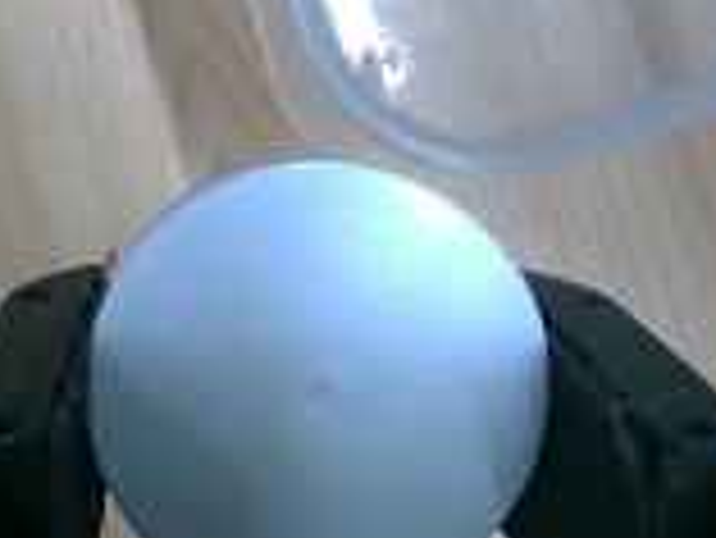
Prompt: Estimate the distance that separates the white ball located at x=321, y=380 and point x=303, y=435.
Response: about 0.5 centimeters

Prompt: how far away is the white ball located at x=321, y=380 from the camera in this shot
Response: about 8.5 centimeters

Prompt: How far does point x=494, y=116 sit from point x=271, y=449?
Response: about 19.4 centimeters

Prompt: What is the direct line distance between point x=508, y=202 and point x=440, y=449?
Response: about 18.6 centimeters

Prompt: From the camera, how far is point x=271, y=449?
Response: about 8.5 centimeters

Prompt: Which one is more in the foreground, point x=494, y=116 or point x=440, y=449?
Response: point x=440, y=449

